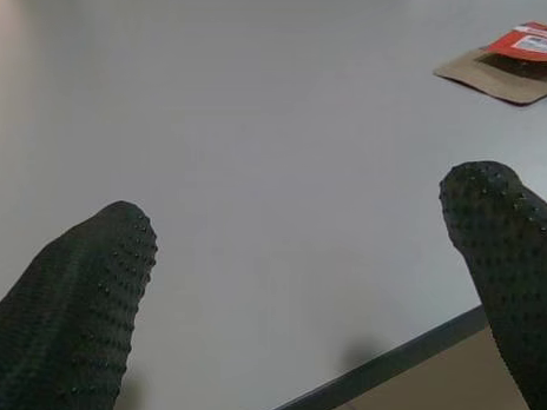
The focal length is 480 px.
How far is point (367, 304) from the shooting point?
15.7 centimetres

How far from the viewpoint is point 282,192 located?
205 millimetres

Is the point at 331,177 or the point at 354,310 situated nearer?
the point at 354,310

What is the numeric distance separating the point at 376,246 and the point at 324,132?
0.084 m

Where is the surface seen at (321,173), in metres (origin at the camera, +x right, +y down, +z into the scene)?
(0.021, -0.014, 0.212)

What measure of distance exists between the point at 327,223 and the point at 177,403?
8.5 centimetres

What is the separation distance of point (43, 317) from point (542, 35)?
32.6 cm

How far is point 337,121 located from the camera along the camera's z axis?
24.9cm

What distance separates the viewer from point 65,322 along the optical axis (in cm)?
6.2

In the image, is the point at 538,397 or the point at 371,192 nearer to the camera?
the point at 538,397

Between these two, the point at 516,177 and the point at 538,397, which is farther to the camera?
the point at 516,177

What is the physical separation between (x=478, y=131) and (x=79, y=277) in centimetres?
21.3

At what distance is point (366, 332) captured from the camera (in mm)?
149

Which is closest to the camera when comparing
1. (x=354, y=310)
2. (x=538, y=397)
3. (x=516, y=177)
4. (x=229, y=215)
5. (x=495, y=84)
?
(x=538, y=397)

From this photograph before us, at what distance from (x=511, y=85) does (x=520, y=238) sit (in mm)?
222

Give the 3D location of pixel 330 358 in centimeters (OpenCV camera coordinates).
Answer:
(1.7, 4.5, 14.3)

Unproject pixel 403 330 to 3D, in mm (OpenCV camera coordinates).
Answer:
(39, 38, 148)

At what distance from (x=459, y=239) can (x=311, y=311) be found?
0.072 m

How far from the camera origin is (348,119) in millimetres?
251

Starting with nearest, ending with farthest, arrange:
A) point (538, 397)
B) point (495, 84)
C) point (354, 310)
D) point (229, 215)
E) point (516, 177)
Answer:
1. point (538, 397)
2. point (516, 177)
3. point (354, 310)
4. point (229, 215)
5. point (495, 84)

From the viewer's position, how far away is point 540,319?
2.76 inches

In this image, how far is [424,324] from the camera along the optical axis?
5.87 inches

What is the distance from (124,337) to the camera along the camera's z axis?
0.272ft
